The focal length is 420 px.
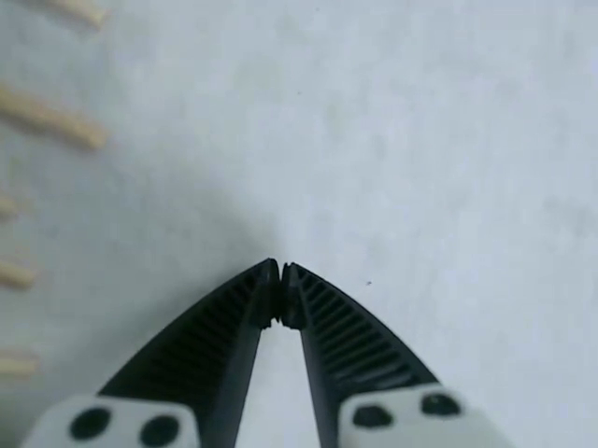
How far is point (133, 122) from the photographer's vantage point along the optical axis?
0.135 m

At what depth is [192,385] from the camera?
0.288ft

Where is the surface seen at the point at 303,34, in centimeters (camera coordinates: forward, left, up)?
(14.7, 0.2, 6.6)

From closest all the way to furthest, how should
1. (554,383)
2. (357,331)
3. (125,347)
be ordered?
(357,331), (125,347), (554,383)

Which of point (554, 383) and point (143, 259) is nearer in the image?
point (143, 259)

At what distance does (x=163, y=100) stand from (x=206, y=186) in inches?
1.20

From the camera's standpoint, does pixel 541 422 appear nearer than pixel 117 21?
No

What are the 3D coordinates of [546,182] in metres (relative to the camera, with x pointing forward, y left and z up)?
(0.173, -0.097, 0.017)

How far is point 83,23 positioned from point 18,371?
4.30 inches

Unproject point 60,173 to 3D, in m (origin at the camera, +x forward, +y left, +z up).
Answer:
(0.131, 0.077, 0.016)

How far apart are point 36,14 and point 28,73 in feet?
0.059

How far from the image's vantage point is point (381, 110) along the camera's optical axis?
0.508ft

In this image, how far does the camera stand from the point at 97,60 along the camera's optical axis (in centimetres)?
13.2

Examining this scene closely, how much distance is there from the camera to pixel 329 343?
0.099 meters

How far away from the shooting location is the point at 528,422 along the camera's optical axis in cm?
18.0

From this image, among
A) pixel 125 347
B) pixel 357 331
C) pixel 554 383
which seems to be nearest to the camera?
pixel 357 331

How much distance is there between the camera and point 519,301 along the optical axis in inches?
6.87

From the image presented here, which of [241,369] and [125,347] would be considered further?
[125,347]

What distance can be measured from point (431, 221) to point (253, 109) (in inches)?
3.06

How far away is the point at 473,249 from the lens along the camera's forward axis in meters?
0.166

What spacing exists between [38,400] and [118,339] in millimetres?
30

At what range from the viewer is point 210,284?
142 mm
